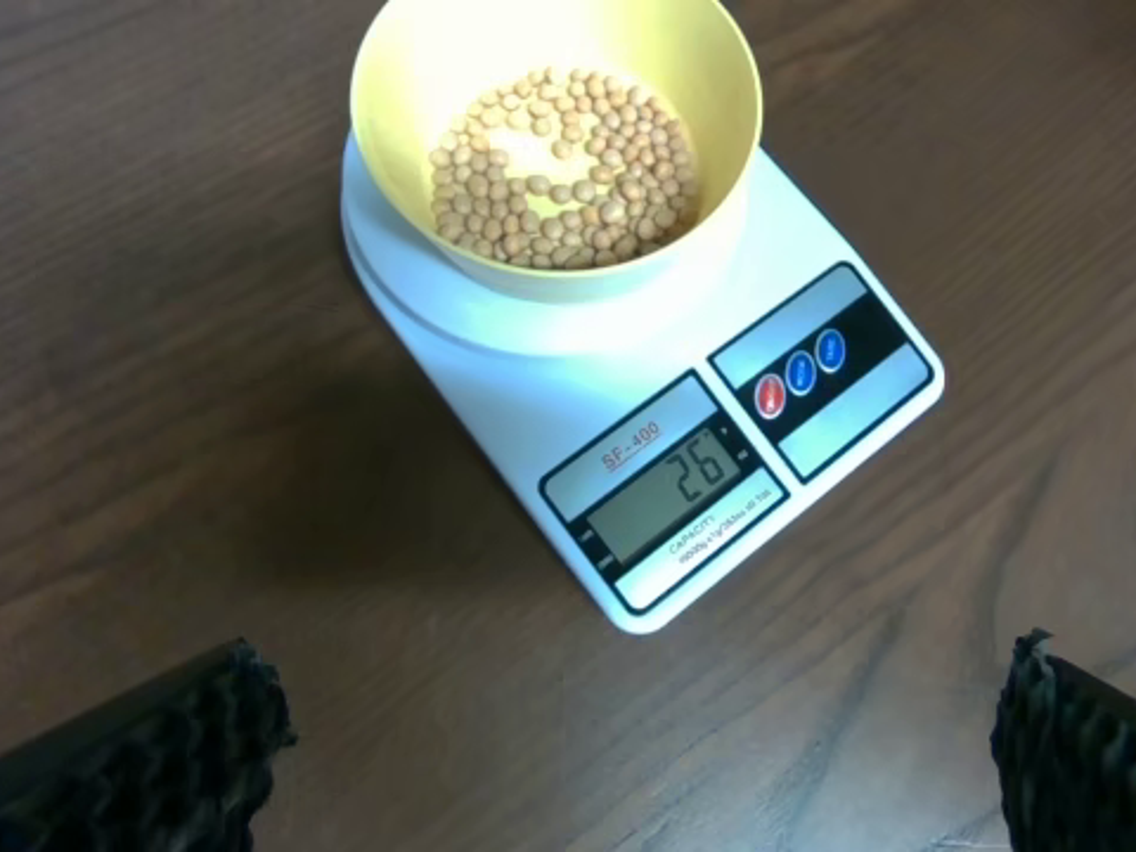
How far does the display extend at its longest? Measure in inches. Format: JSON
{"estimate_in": 2.0}
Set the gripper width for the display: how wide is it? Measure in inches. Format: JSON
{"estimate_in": 0.7}
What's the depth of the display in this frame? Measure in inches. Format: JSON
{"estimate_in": 10.2}
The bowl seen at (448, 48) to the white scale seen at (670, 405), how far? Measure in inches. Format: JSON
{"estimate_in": 5.4}
